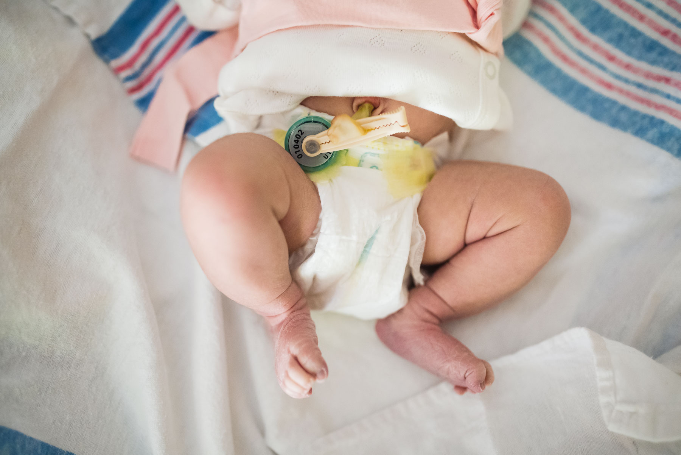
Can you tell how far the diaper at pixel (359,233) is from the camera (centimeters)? 31.4 cm
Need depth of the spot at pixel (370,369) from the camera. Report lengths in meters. 0.356 m
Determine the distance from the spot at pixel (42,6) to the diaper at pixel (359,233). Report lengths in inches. 11.3 in
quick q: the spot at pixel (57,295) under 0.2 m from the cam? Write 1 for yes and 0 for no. 0
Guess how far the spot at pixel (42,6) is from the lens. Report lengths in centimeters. 37.1 cm
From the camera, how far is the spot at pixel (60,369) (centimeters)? 29.5 cm
